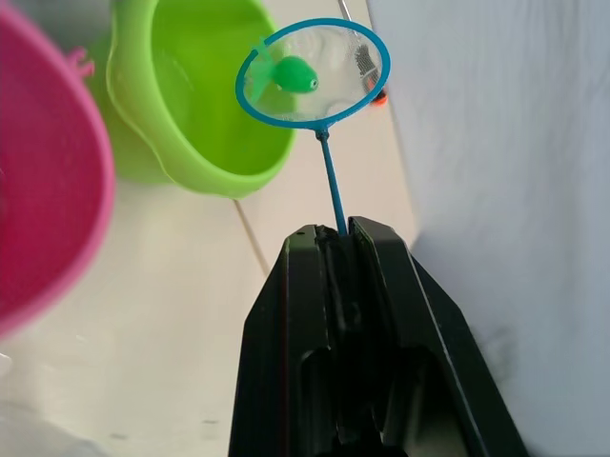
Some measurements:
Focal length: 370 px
**Distance of the green fish at (296, 72) from the lens (inches)?**
7.2

**From the camera's point of view, is point (489, 221) or point (356, 40) farther away?**
point (489, 221)

**Is point (141, 47) out past 3 inches from the camera? Write 1 for yes and 0 for no.**
1

**Need to know if point (531, 121) is further from the camera than point (52, 356). Write 1 for yes and 0 for no.**
1

**Estimate how far from the lens point (361, 420) is. (Unit: inches)**
2.5

**From where this photo was taken, how far away is point (363, 92) (inches)?**
7.0

**Judging from the image, how far is the green fish at (296, 72) from point (356, 40) (inches)?**
1.4

